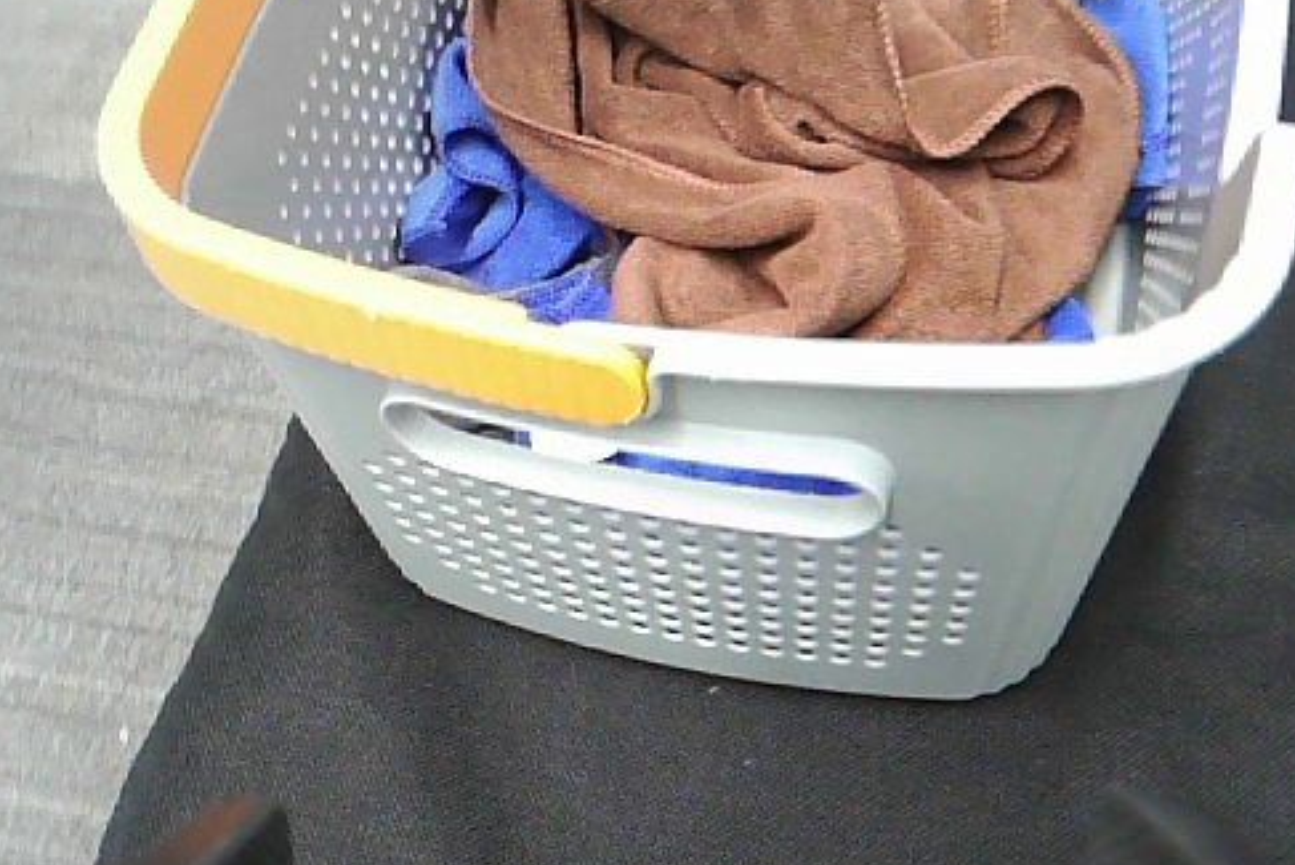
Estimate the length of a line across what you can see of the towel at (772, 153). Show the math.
Actual span ≈ 20.4 cm
Endpoints: (517, 153), (1136, 153)
Span in pixels = 1136 - 517 = 619 px
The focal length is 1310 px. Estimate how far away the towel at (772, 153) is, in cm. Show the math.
Depth = focal length * actual span / span in pixels = 1310 * 20.4 / 619 = 43.2 cm
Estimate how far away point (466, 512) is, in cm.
35.9
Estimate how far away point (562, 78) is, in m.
0.455
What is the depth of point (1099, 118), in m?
0.430
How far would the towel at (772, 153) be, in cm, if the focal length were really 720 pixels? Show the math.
Depth = focal length * actual span / span in pixels = 720 * 20.4 / 619 = 23.7 cm
